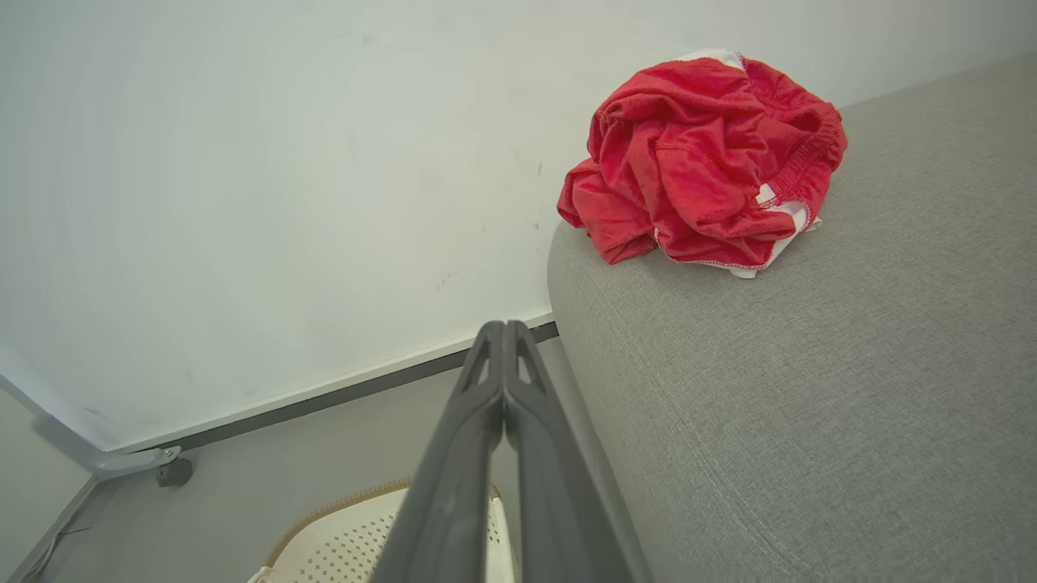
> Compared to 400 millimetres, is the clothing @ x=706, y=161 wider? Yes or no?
no
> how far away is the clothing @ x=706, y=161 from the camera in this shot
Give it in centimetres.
26.9 centimetres
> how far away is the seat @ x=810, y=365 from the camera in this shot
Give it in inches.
9.0 inches
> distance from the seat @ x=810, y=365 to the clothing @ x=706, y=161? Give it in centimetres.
15.0 centimetres
